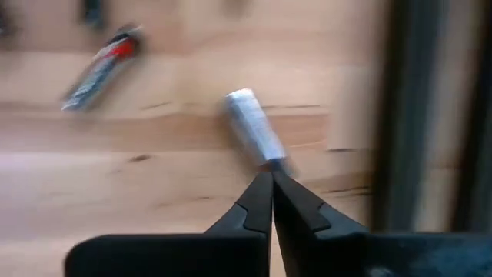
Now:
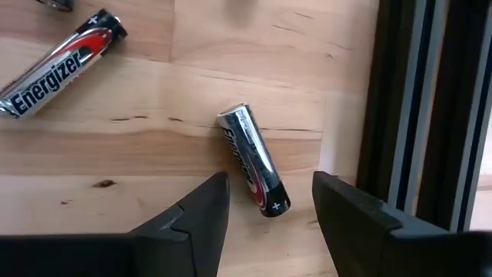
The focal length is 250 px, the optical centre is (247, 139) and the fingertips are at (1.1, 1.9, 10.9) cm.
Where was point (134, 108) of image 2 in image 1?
[158, 97]
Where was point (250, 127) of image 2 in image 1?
[250, 107]
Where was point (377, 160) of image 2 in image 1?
[389, 131]
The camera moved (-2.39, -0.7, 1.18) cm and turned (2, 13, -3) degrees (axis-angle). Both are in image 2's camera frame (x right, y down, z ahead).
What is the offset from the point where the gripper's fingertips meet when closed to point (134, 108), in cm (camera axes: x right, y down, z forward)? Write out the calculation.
In image 1: (158, 97)
Lens distortion: small
Corrected for the turn = (158, 97) rotated by (-2, -13, 3) degrees = (90, 95)
Parallax in x = 90 - 134 = -44 px
Pixels from centre = 90 - 247 = -157 px
Depth = (focal length * move right - pixels from centre * move ahead) / parallax = (250 * (-2.39) - (-157) * 1.18) / (-44) = (-597.5 - (-185.26)) / (-44) = -412.24 / (-44) = 9.4 cm
Right of the camera = (x - centre x) * depth / focal length = (134 - 247) * 9.4 / 250 = -4.2 cm
Down from the camera = (y - centre y) * depth / focal length = (108 - 139) * 9.4 / 250 = -1.2 cm
From the fingertips = (right, down, depth) - fingertips = (-4.2, -1.2, 9.4) - (1.1, 1.9, 10.9) = (-5.3, -3.1, -1.5) cm
Between the fingers? no
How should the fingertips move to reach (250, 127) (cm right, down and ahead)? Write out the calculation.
In image 1: (250, 107)
Lens distortion: small
Corrected for the turn = (250, 107) rotated by (-2, -13, 3) degrees = (194, 114)
Parallax in x = 194 - 250 = -56 px
Pixels from centre = 194 - 247 = -53 px
Depth = (focal length * move right - pixels from centre * move ahead) / parallax = (250 * (-2.39) - (-53) * 1.18) / (-56) = (-597.5 - (-62.54)) / (-56) = -534.96 / (-56) = 9.6 cm
Right of the camera = (x - centre x) * depth / focal length = (250 - 247) * 9.6 / 250 = 0.1 cm
Down from the camera = (y - centre y) * depth / focal length = (127 - 139) * 9.6 / 250 = -0.5 cm
From the fingertips = (right, down, depth) - fingertips = (0.1, -0.5, 9.6) - (1.1, 1.9, 10.9) = (-1.0, -2.4, -1.3) cm
Between the fingers? no
